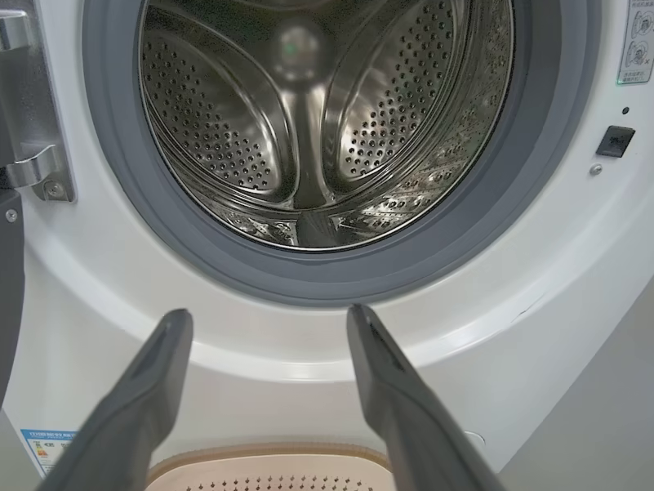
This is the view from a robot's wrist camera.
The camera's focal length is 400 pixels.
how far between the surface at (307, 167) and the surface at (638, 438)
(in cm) 65.0 centimetres
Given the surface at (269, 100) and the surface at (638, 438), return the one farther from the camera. the surface at (638, 438)
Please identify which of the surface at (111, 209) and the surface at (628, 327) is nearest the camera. the surface at (111, 209)
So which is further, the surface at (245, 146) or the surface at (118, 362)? the surface at (245, 146)
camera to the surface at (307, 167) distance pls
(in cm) 61.3 centimetres
